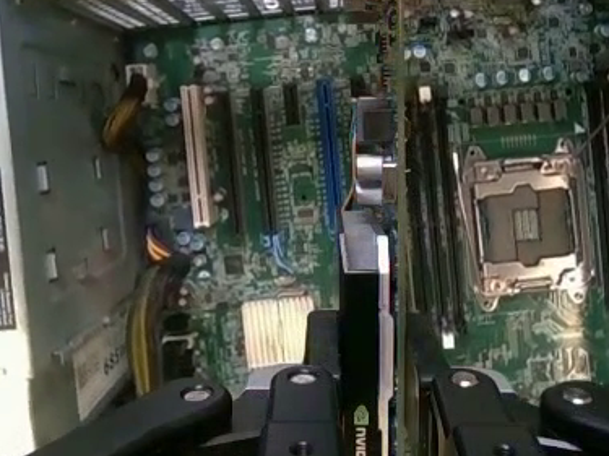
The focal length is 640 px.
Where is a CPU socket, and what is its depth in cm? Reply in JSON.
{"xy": [523, 208], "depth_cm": 39.3}
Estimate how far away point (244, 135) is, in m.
0.395
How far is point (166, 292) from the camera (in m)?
0.324
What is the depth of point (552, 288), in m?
0.393
